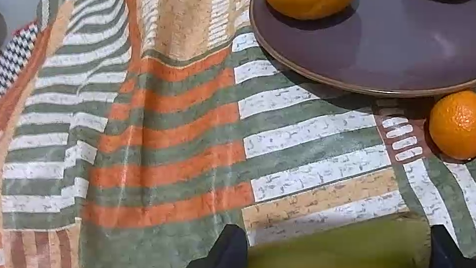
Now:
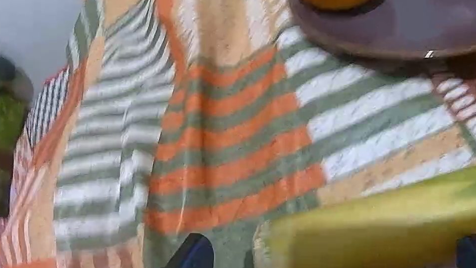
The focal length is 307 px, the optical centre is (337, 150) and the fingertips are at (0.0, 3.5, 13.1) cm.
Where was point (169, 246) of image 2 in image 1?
[103, 241]
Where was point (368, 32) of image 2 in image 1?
[322, 53]
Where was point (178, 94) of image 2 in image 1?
[128, 84]
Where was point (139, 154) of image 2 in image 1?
[83, 143]
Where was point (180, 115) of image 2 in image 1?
[127, 107]
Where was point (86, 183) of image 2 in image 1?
[33, 161]
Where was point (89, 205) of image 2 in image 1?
[34, 183]
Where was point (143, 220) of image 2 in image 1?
[80, 212]
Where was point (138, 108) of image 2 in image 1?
[90, 90]
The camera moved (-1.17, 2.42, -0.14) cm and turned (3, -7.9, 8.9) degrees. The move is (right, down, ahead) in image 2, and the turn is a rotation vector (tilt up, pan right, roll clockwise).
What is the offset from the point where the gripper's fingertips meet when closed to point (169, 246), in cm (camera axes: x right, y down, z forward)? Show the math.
Same point in image 1: (103, 241)
Lens distortion: too large to triangulate
Depth ≈ 14.5 cm
Right of the camera ≈ -9.2 cm
Down from the camera ≈ 5.3 cm
Offset = (right, down, depth) − fingertips = (-9.2, 5.3, 14.5) − (0.0, 3.5, 13.1) = (-9.2, 1.8, 1.4) cm
Between the fingers? no
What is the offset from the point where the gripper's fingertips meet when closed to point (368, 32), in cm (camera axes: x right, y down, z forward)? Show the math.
Same point in image 1: (322, 53)
Lens distortion: too large to triangulate
Depth ≈ 18.8 cm
Right of the camera ≈ 2.0 cm
Down from the camera ≈ -7.7 cm
Offset = (right, down, depth) − fingertips = (2.0, -7.7, 18.8) − (0.0, 3.5, 13.1) = (2.0, -11.2, 5.7) cm
Between the fingers? no
